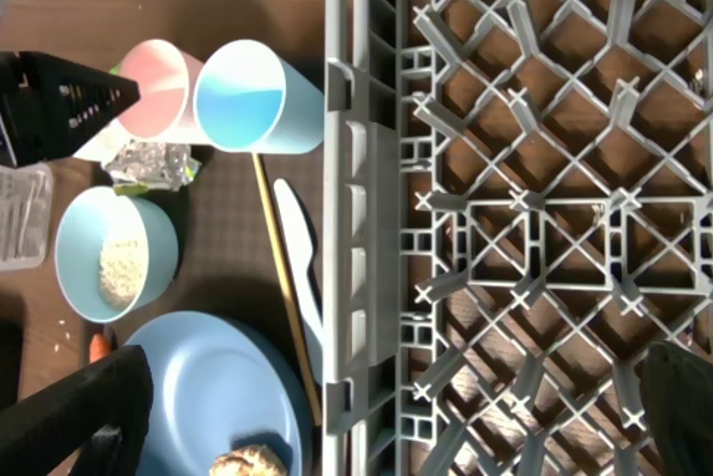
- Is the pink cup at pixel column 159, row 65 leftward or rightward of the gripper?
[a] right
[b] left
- b
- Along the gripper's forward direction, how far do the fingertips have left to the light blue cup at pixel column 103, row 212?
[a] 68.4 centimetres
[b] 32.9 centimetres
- b
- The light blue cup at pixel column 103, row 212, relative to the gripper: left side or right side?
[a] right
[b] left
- b
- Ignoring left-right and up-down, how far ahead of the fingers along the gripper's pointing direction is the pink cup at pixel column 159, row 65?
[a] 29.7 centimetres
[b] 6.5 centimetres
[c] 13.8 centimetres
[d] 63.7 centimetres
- a
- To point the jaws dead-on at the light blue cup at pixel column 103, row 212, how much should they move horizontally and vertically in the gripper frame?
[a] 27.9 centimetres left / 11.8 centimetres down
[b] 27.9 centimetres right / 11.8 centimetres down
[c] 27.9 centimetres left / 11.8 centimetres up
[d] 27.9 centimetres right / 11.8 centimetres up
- a
